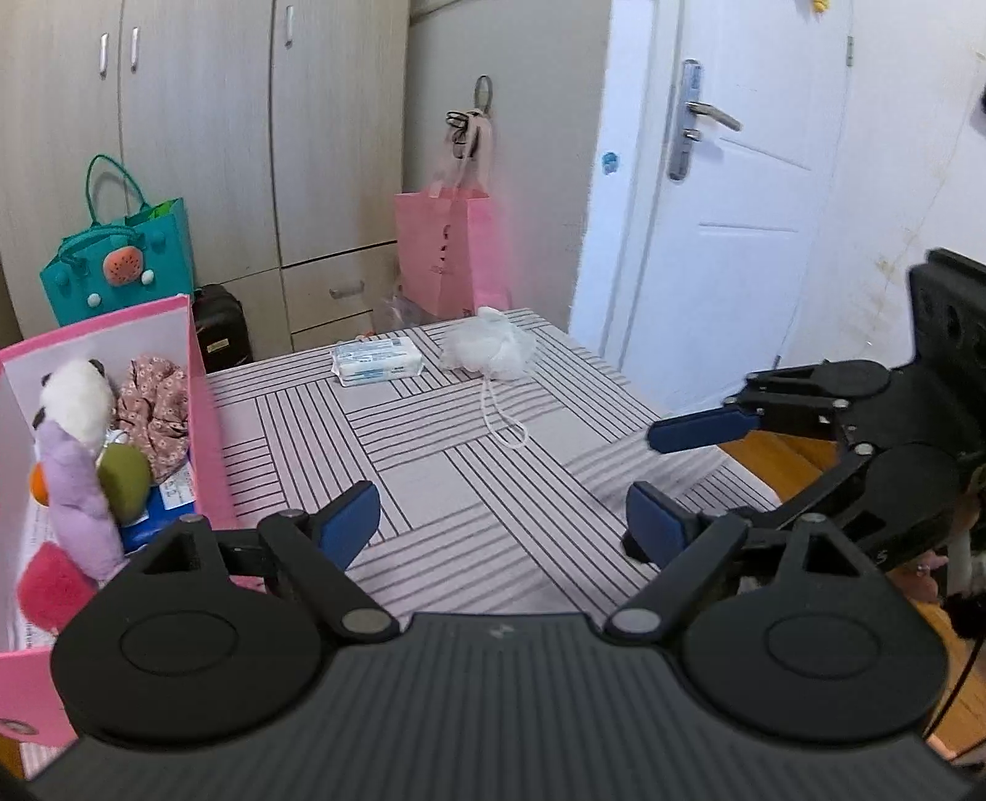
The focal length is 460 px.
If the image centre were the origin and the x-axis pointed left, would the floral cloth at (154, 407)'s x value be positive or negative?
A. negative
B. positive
B.
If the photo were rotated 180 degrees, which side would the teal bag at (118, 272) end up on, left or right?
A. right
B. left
A.
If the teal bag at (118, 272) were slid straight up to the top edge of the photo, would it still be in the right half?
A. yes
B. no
B.
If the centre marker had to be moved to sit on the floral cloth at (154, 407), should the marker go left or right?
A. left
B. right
A.
